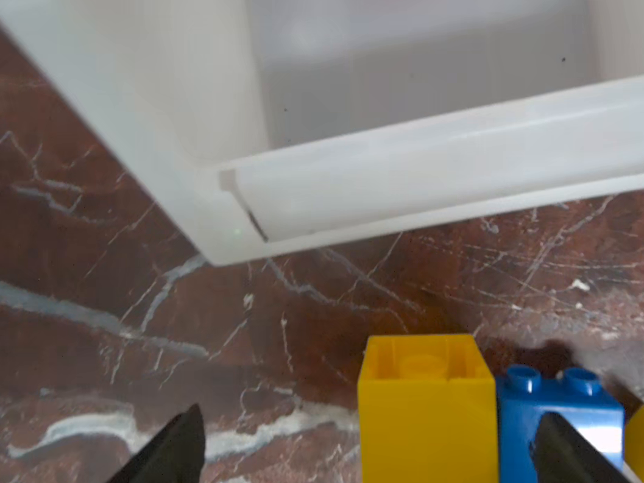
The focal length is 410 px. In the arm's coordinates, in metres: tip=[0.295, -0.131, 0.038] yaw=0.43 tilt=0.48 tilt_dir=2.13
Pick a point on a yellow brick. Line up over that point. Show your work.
Yellow brick: pixel (427, 446)
Where the gripper would land: (367, 431)
Gap right in the image ≈ 0.014 m
Gap up in the image ≈ -0.002 m
Image right, in the arm's axes = (cos(yaw), sin(yaw)) = (cos(0.43), sin(0.43)) = (0.909, 0.417)
Image up, in the arm's axes = (-sin(yaw), cos(yaw)) = (-0.417, 0.909)
Move = gap right × image right + gap up × image up = 0.014 × (0.909, 0.417) + (-0.002) × (-0.417, 0.909) = (0.014, 0.004) m
New position = tip + move = (0.295, -0.131) + (0.014, 0.004) = (0.309, -0.127) m
Distance to move = √(0.014² + 0.004²) = 0.015 m
Lined up before the move (within 0.02 m)? 0.015 < 0.02, so yes
